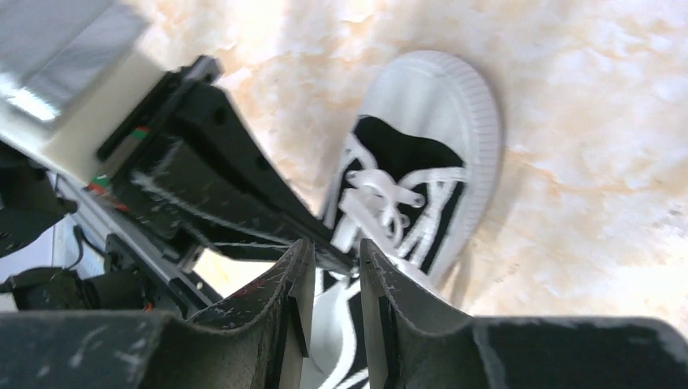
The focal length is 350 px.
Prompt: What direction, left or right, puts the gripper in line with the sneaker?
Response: For the sneaker, it's right.

